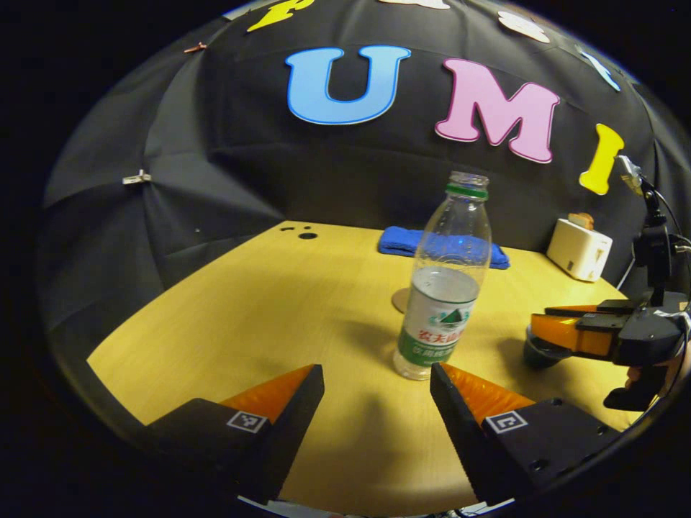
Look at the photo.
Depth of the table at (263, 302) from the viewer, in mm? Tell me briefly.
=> About 332 mm.
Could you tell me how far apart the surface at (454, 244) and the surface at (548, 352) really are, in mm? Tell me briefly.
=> About 195 mm apart.
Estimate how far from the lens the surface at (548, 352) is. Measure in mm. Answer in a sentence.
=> The depth is 161 mm.
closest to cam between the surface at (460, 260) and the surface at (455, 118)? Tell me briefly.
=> The surface at (460, 260), it seems.
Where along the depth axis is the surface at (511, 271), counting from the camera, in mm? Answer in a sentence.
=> That's 440 mm.
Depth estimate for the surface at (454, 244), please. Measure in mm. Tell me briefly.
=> 144 mm.
